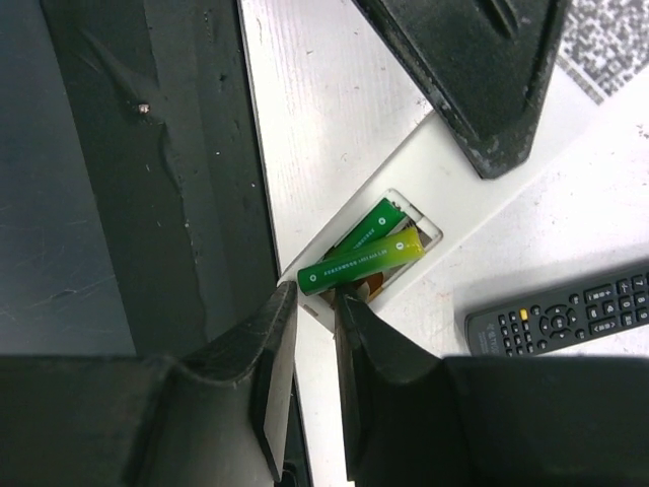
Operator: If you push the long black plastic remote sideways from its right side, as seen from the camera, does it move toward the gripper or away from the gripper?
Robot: Toward the gripper
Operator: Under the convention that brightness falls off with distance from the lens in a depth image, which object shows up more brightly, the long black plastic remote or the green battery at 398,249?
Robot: The green battery
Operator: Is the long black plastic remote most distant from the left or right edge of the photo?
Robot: Left
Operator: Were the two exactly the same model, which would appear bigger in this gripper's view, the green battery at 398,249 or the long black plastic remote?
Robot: The green battery
